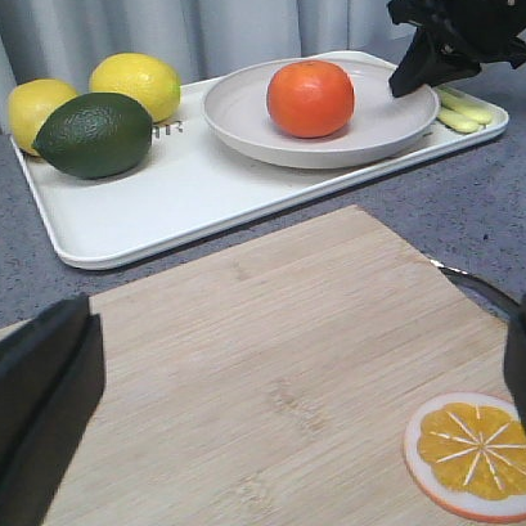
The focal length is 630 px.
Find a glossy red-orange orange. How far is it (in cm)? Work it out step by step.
Position in the image: (311, 89)
Edge pixels: (266, 98), (354, 98)
Apparent span = 354 - 266 = 88 px
Actual span ≈ 6.9 cm
Distance = focal length * actual span / apparent span = 630 * 6.9 / 88 = 49.4 cm
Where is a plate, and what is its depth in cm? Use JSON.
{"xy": [386, 124], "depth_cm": 55.3}
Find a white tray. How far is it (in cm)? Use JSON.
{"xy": [194, 188], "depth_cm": 47.4}
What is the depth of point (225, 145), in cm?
53.9
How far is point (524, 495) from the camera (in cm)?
22.8
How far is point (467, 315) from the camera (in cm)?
31.9
